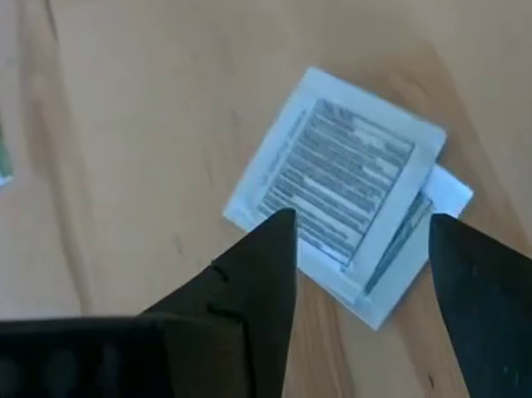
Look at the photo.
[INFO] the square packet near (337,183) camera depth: 137 millimetres
